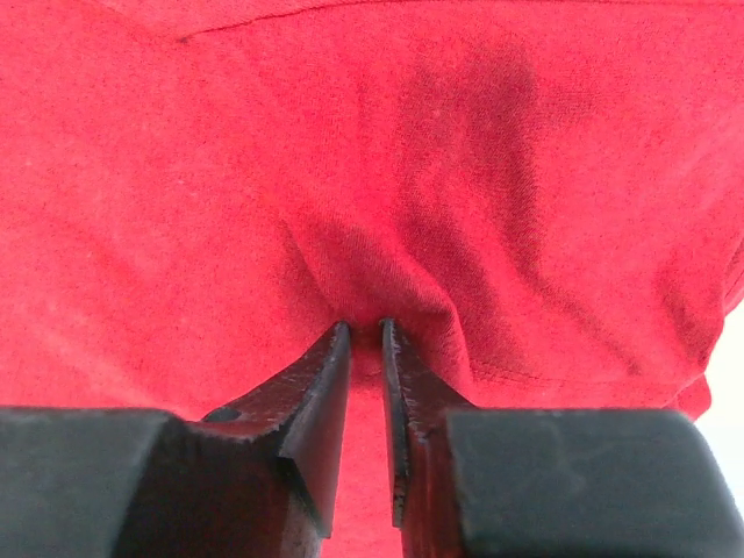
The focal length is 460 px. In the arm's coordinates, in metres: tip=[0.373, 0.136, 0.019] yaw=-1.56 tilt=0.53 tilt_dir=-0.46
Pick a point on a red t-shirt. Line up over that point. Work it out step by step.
Red t-shirt: at (372, 209)
Where the gripper would land: (360, 321)
Offset right in the picture ≈ 0.004 m
Offset up in the picture ≈ 0.039 m
Picture right, in the arm's axes = (cos(yaw), sin(yaw)) = (cos(-1.56), sin(-1.56)) = (0.011, -1.000)
Picture up, in the arm's axes = (-sin(yaw), cos(yaw)) = (1.000, 0.011)
Move = offset right × picture right + offset up × picture up = 0.004 × (0.011, -1.000) + 0.039 × (1.000, 0.011) = (0.039, -0.004) m
New position = tip + move = (0.373, 0.136) + (0.039, -0.004) = (0.412, 0.132) m
Length of the move = √(0.039² + (-0.004)²) = 0.039 m
Already lined up (within 0.02 m)? 0.039 ≥ 0.02, so no
